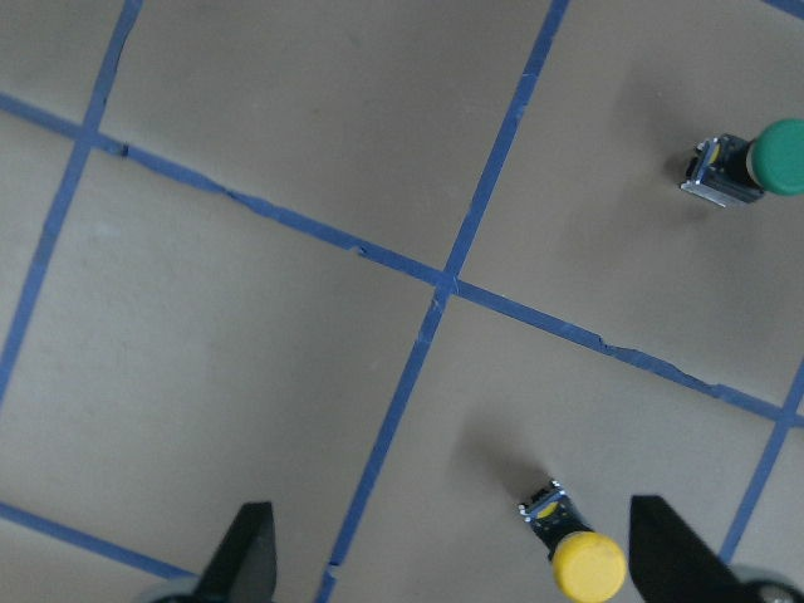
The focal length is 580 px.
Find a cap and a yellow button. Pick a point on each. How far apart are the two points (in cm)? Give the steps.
Cap: at (776, 150), depth ≈ 28.8 cm
Yellow button: at (591, 565), depth ≈ 30.2 cm
Gap in the image plane ≈ 23.0 cm
Depth gap = 30.2 − 28.8 = 1.4 cm
Straight-line distance = √(gap in the image plane² + depth gap²) = √(23.0² + 1.4²) = 23.0 cm
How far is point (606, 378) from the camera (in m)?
0.375
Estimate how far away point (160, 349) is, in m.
0.369
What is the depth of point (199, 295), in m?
0.367
